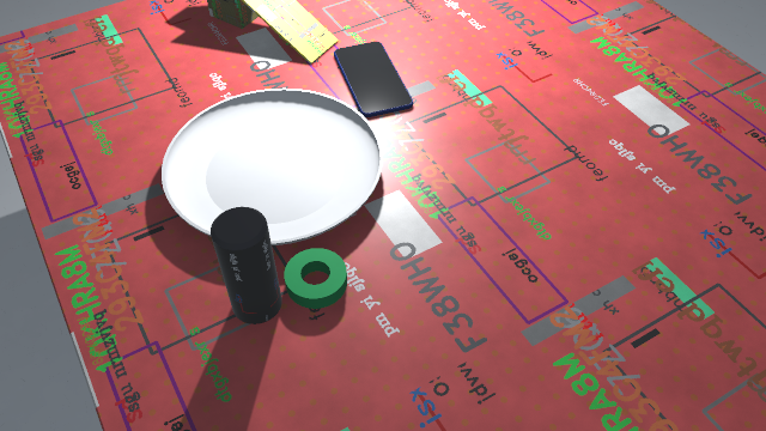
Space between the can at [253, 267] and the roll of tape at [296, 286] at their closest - 0.3 in
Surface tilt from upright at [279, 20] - 62°
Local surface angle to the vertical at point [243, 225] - 90°
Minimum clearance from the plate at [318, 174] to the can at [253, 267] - 1.5 in
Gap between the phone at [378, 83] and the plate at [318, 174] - 0.9 in
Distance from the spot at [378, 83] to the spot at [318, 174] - 7.4 in
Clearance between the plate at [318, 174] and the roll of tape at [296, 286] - 0.5 in
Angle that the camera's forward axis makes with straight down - 41°
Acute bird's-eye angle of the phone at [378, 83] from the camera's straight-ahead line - 18°
